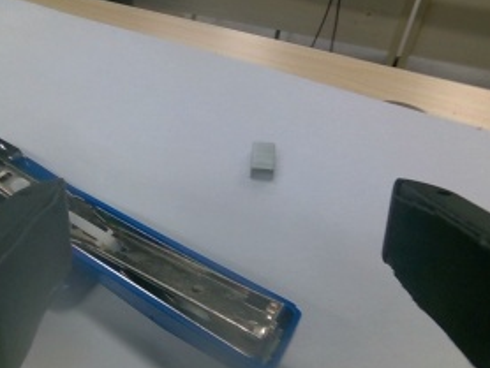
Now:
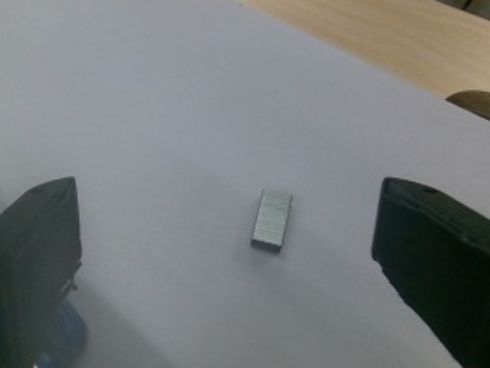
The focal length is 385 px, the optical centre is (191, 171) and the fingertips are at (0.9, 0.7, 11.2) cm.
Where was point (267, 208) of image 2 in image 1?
[259, 152]
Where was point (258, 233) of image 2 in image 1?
[255, 163]
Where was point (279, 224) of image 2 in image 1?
[269, 159]
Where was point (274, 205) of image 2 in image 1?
[264, 150]
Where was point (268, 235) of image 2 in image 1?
[262, 164]
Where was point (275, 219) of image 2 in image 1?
[266, 157]
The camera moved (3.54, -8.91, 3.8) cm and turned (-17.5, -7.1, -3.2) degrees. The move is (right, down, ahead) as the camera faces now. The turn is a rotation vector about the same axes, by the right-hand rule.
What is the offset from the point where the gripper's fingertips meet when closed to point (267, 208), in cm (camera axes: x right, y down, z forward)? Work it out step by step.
In image 1: (259, 152)
Lens distortion: small
Corrected for the turn = (259, 152) rotated by (17.5, 7.1, 3.2) degrees = (321, 31)
Disparity in y = 31 - 208 = -177 px
Pixels from centre = 31 - 171 = -140 px
Depth = (focal length · move down - pixels from centre · move ahead) / disparity = (385 · (-8.91) - (-140) · 3.8) / (-177) = (-3430.35 - (-532)) / (-177) = -2898.35 / (-177) = 16.4 cm
Right of the camera = (x - centre x) · depth / focal length = (267 - 191) · 16.4 / 385 = 3.2 cm
Down from the camera = (y - centre y) · depth / focal length = (208 - 171) · 16.4 / 385 = 1.6 cm
Offset = (right, down, depth) - fingertips = (3.2, 1.6, 16.4) - (0.9, 0.7, 11.2) = (2.3, 0.9, 5.2) cm
Would closing now pinch that exact spot? no
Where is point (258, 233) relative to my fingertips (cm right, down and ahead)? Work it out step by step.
In image 1: (255, 163)
Lens distortion: small
Corrected for the turn = (255, 163) rotated by (17.5, 7.1, 3.2) degrees = (315, 44)
Disparity in y = 44 - 233 = -189 px
Pixels from centre = 44 - 171 = -127 px
Depth = (focal length · move down - pixels from centre · move ahead) / disparity = (385 · (-8.91) - (-127) · 3.8) / (-189) = (-3430.35 - (-482.6)) / (-189) = -2947.75 / (-189) = 15.6 cm
Right of the camera = (x - centre x) · depth / focal length = (258 - 191) · 15.6 / 385 = 2.7 cm
Down from the camera = (y - centre y) · depth / focal length = (233 - 171) · 15.6 / 385 = 2.5 cm
Offset = (right, down, depth) - fingertips = (2.7, 2.5, 15.6) - (0.9, 0.7, 11.2) = (1.8, 1.8, 4.4) cm
Would closing now pinch that exact spot? no
